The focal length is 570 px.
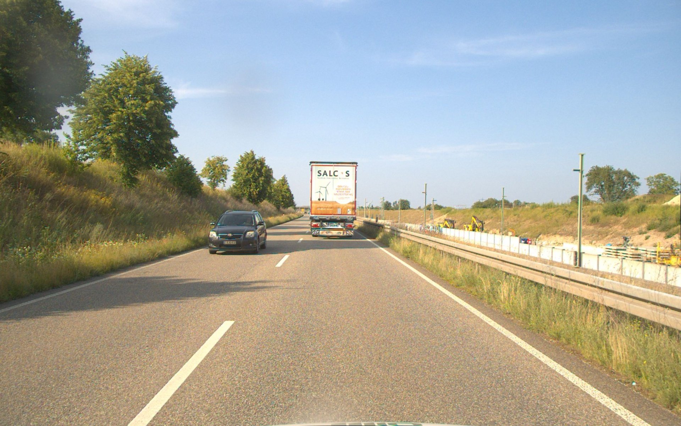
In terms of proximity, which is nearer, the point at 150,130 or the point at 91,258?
the point at 91,258

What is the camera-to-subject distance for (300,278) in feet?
43.4

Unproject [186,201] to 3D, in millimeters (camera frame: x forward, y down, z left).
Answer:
(43814, -567, 12207)

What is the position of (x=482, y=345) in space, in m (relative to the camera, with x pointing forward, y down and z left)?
(6.75, 1.53, -1.60)

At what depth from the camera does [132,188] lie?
3349 cm

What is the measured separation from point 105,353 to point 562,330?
17.5 feet

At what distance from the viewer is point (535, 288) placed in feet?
28.7

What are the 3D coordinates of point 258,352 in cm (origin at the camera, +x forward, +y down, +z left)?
(633, 150, 96)

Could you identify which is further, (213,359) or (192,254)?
(192,254)

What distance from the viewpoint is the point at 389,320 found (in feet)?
26.9

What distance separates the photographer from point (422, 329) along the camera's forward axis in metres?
7.59

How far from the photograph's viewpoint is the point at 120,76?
109 ft

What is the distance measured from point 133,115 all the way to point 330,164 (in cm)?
1175

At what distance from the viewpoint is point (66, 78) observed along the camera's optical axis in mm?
19817

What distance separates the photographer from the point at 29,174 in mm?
22265

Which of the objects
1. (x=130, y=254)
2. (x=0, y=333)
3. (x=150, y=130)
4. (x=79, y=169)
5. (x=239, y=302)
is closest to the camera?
(x=0, y=333)

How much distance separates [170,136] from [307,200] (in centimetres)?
963

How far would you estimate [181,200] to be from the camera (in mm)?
43022

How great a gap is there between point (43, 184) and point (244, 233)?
8554 mm

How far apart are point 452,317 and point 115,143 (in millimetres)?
27675

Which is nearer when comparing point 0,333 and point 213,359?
point 213,359

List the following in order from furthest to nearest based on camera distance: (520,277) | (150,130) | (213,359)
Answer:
(150,130)
(520,277)
(213,359)

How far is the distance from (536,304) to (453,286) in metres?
4.00
